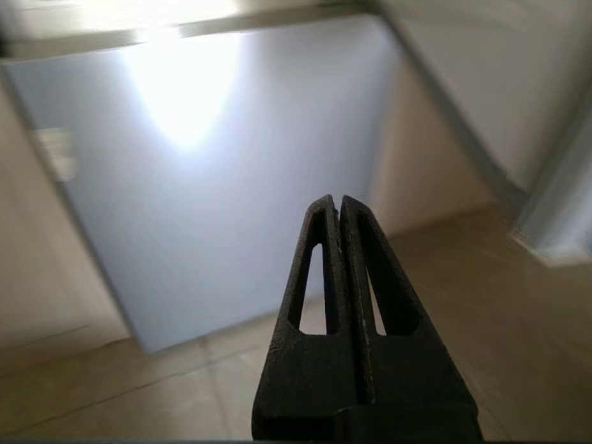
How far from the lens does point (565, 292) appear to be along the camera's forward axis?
4.011 feet

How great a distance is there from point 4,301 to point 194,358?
45.0cm

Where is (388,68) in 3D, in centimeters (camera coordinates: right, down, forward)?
(17.3, -28.8, 77.2)

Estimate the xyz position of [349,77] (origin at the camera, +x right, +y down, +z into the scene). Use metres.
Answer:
(0.097, -0.264, 0.749)

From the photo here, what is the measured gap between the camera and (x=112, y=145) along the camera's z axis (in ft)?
2.185

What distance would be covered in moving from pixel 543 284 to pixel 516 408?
0.430 metres

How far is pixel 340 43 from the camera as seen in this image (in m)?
0.701

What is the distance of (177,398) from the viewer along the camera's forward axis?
1.014 metres

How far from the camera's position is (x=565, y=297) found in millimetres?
1207

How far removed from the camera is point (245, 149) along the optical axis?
2.510 feet

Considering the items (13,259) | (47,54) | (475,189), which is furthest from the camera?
(475,189)

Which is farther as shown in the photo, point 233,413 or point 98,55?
point 233,413

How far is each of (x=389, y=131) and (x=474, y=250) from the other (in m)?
0.599

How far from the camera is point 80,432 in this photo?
0.956 metres

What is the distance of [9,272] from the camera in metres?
0.845

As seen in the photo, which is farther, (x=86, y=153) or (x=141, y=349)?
(x=141, y=349)

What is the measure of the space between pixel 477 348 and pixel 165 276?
2.703 ft

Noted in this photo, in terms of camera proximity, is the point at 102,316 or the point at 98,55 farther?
the point at 102,316

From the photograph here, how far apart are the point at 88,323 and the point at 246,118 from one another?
2.229 ft

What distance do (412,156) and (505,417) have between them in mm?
675

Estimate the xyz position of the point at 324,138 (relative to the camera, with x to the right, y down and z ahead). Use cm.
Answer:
(5.5, -16.6, 82.0)

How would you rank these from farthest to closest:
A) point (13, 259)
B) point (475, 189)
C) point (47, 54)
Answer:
point (475, 189) → point (13, 259) → point (47, 54)

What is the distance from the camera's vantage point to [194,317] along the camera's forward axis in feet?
3.388
